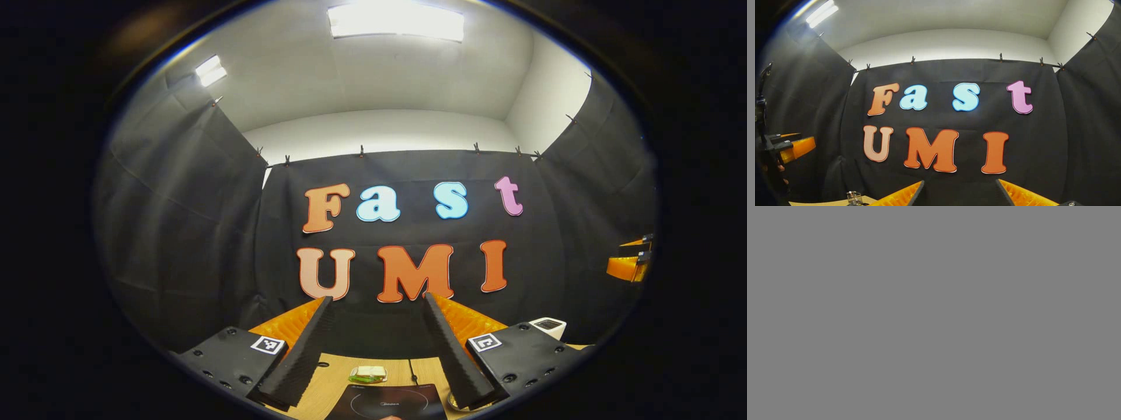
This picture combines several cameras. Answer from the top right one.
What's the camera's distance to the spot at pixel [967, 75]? roughly 0.832 meters
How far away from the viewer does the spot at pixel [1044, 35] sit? roughly 1.725 meters
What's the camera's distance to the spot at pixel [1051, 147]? roughly 0.544 meters
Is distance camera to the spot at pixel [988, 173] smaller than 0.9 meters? yes
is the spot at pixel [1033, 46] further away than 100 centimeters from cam yes
